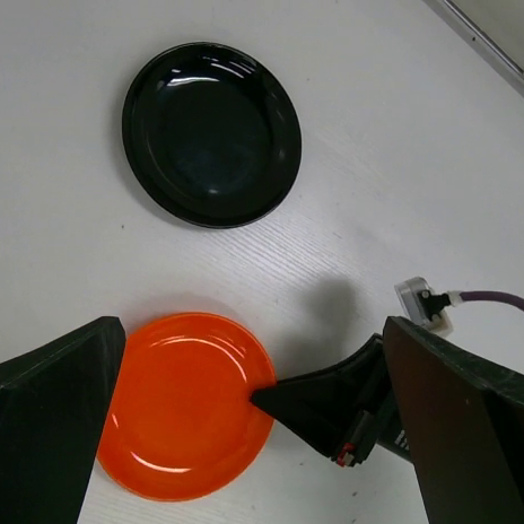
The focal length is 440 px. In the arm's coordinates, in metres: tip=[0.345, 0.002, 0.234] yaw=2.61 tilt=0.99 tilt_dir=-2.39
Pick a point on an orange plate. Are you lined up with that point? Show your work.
Orange plate: pixel (183, 431)
Spot straight below the gripper: (152, 307)
Error right in the picture ≈ 0.025 m
Error up in the picture ≈ -0.102 m
Picture right, in the arm's axes = (cos(yaw), sin(yaw)) = (cos(2.61), sin(2.61)) = (-0.862, 0.507)
Picture up, in the arm's axes = (-sin(yaw), cos(yaw)) = (-0.507, -0.862)
Move = error right × picture right + error up × picture up = 0.025 × (-0.862, 0.507) + (-0.102) × (-0.507, -0.862) = (0.030, 0.101) m
New position = tip + move = (0.345, 0.002) + (0.030, 0.101) = (0.375, 0.103) m
Distance to move = √(0.030² + 0.101²) = 0.105 m
Lined up (within 0.02 m)? 0.105 ≥ 0.02, so no
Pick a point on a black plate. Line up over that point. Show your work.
Black plate: pixel (211, 129)
Spot straight below the gripper: (152, 307)
Error right in the picture ≈ 0.047 m
Error up in the picture ≈ 0.147 m
Picture right, in the arm's axes = (cos(yaw), sin(yaw)) = (cos(2.61), sin(2.61)) = (-0.862, 0.507)
Picture up, in the arm's axes = (-sin(yaw), cos(yaw)) = (-0.507, -0.862)
Move = error right × picture right + error up × picture up = 0.047 × (-0.862, 0.507) + 0.147 × (-0.507, -0.862) = (-0.115, -0.103) m
New position = tip + move = (0.345, 0.002) + (-0.115, -0.103) = (0.230, -0.101) m
Distance to move = √((-0.115)² + (-0.103)²) = 0.154 m
Lined up already (within 0.02 m)? 0.154 ≥ 0.02, so no
